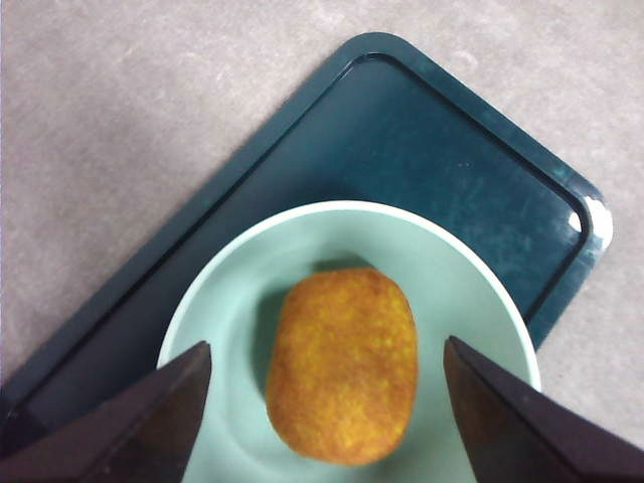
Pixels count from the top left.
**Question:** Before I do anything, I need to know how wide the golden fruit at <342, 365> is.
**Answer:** 52 millimetres

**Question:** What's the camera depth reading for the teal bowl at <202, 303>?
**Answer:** 154 millimetres

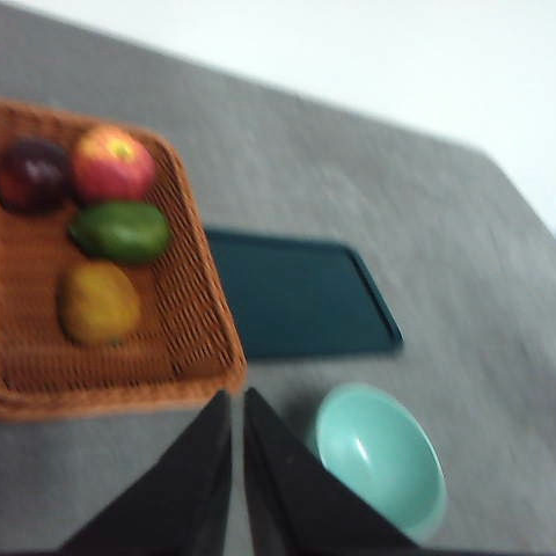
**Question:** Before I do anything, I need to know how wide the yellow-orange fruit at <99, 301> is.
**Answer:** 59 millimetres

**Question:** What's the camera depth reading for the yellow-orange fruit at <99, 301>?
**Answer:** 377 millimetres

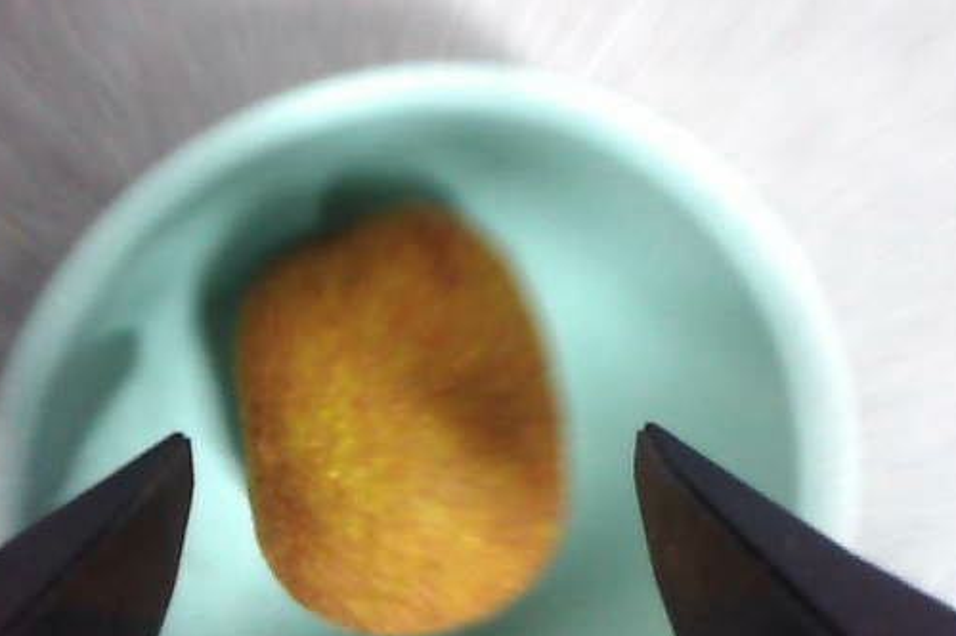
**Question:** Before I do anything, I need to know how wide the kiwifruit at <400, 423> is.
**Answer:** 52 millimetres

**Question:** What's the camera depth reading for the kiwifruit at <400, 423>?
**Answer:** 129 millimetres

